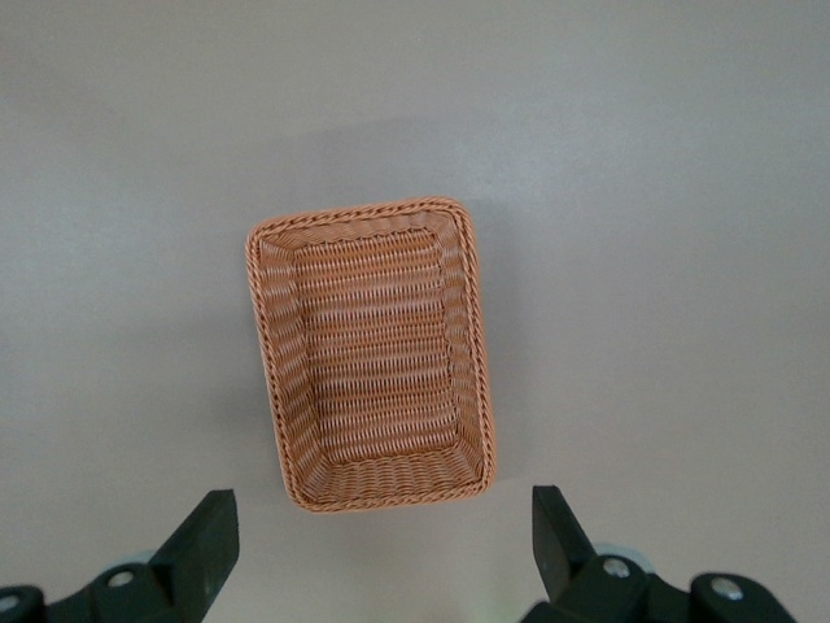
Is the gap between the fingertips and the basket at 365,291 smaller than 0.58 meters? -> Yes
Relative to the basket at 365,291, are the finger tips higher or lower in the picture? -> Lower
